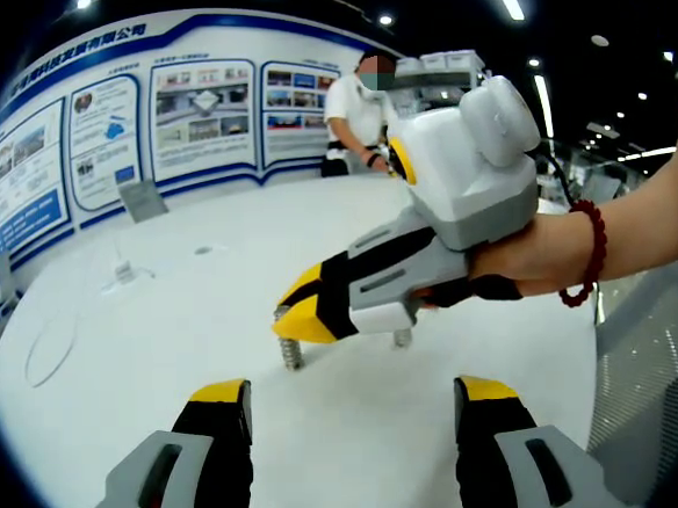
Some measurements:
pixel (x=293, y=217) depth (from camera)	61 cm
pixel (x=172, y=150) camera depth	155 cm
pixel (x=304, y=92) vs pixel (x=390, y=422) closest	pixel (x=390, y=422)
